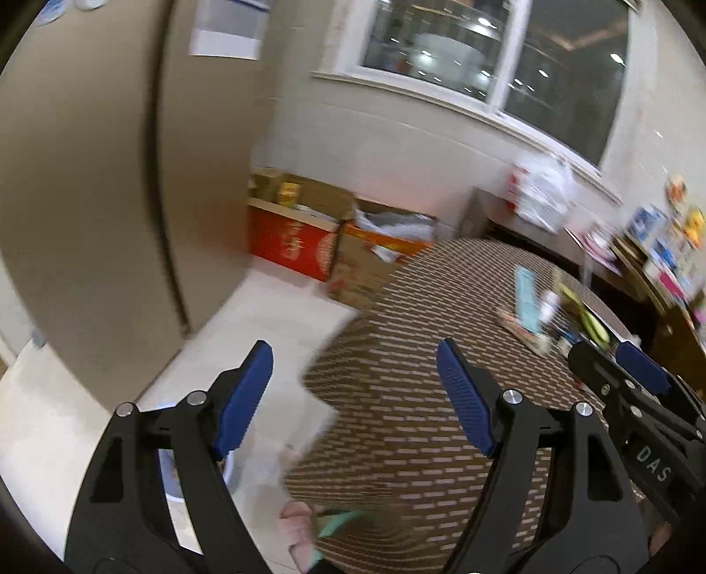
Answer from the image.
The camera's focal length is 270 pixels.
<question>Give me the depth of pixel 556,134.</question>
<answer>89.2 cm.</answer>
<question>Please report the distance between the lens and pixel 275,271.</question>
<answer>130.0 cm.</answer>
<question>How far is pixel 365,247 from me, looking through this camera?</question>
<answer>106.4 cm.</answer>
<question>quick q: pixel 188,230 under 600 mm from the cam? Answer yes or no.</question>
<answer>No.</answer>
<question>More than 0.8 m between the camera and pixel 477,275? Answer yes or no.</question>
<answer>No.</answer>
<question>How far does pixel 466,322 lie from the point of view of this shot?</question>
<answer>26.0 cm.</answer>
